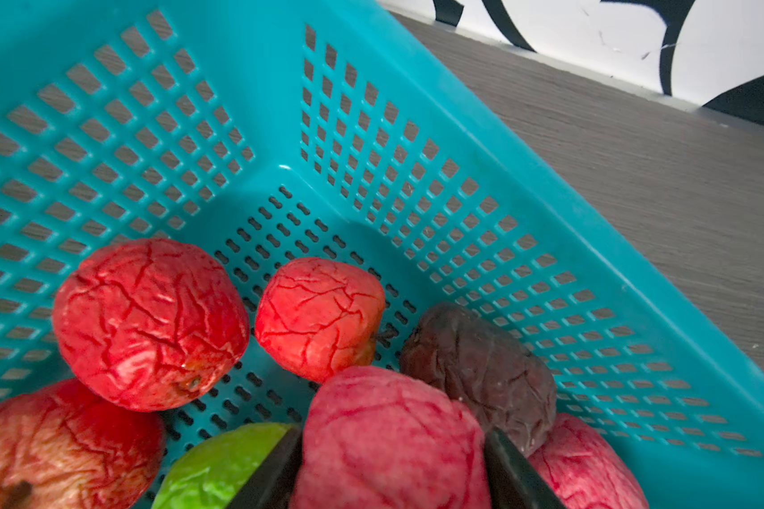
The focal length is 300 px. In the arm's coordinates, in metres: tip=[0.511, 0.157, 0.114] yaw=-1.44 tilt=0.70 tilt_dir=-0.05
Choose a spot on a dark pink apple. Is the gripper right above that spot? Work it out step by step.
Dark pink apple: pixel (389, 473)
Going straight down, the gripper lands at: (403, 441)
Error right in the picture ≈ -0.007 m
Error up in the picture ≈ 0.000 m
Picture right, in the arm's axes = (cos(yaw), sin(yaw)) = (cos(-1.44), sin(-1.44)) = (0.130, -0.991)
Picture up, in the arm's axes = (-sin(yaw), cos(yaw)) = (0.991, 0.130)
Move = error right × picture right + error up × picture up = -0.007 × (0.130, -0.991) + 0.000 × (0.991, 0.130) = (-0.001, 0.007) m
Target = tip + move = (0.511, 0.157) + (-0.001, 0.007) = (0.510, 0.164) m
Length of the move = √((-0.001)² + 0.007²) = 0.007 m
Lined up (within 0.02 m)? 0.007 < 0.02, so yes
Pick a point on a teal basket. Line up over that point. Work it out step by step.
Teal basket: pixel (264, 93)
Going straight down, the gripper lands at: (403, 441)
Error right in the picture ≈ -0.066 m
Error up in the picture ≈ 0.141 m
Picture right, in the arm's axes = (cos(yaw), sin(yaw)) = (cos(-1.44), sin(-1.44)) = (0.130, -0.991)
Picture up, in the arm's axes = (-sin(yaw), cos(yaw)) = (0.991, 0.130)
Move = error right × picture right + error up × picture up = -0.066 × (0.130, -0.991) + 0.141 × (0.991, 0.130) = (0.131, 0.084) m
Target = tip + move = (0.511, 0.157) + (0.131, 0.084) = (0.642, 0.241) m
Length of the move = √(0.131² + 0.084²) = 0.156 m
Already lined up (within 0.02 m)? 0.156 ≥ 0.02, so no
